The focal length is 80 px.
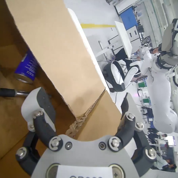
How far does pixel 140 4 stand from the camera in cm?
410.9

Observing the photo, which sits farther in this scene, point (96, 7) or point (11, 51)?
point (96, 7)

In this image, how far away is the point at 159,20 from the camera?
436.8cm

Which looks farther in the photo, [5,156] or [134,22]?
[134,22]

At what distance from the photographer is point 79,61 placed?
0.542 feet

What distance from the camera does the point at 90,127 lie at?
141 millimetres

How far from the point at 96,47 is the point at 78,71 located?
2.063m

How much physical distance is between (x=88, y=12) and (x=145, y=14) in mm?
4589

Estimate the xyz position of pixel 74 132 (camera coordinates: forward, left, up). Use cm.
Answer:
(12.9, 2.3, -7.2)

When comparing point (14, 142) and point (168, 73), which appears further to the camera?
point (168, 73)

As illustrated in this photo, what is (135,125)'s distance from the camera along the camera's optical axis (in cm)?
7.8

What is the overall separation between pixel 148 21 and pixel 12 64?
6.879m

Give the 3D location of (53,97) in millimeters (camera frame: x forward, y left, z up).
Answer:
(258, 117, -28)

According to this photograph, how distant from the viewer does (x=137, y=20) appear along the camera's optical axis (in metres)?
4.410

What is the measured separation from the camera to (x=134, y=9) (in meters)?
4.157

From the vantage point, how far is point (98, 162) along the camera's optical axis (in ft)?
0.162

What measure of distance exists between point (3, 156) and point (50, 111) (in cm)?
18.8
